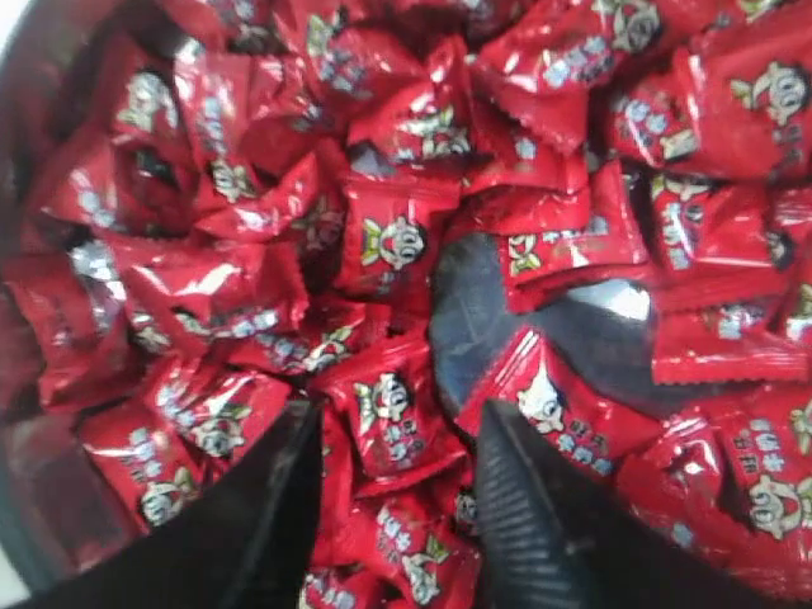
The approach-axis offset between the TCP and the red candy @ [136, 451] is 3.5 cm.
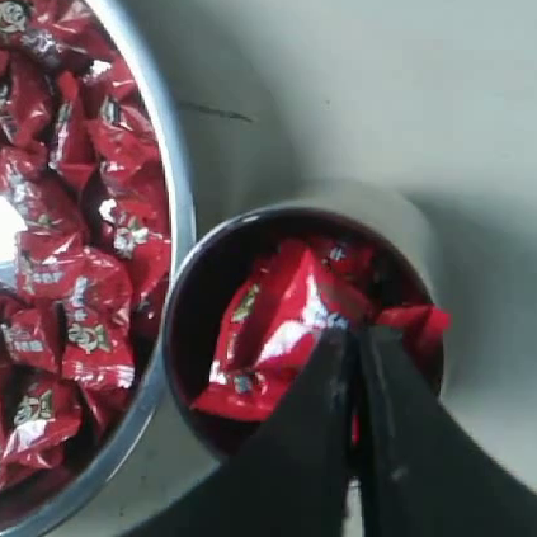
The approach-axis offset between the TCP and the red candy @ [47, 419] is 7.5 cm.
